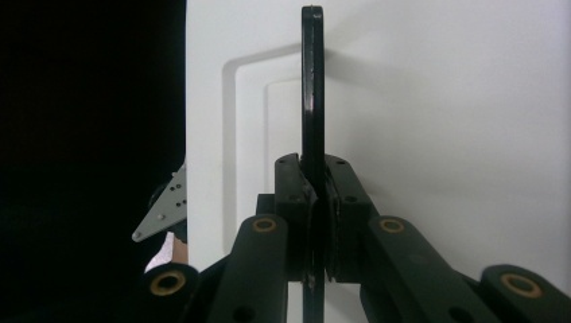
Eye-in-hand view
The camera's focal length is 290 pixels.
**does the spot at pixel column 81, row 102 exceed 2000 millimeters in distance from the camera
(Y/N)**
N

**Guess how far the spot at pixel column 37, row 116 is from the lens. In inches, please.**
34 inches

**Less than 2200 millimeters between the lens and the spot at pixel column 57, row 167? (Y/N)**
Y

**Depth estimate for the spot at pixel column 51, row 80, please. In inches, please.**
34 inches

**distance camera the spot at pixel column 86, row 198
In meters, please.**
0.96 meters

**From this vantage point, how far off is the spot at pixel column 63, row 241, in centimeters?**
93 centimeters

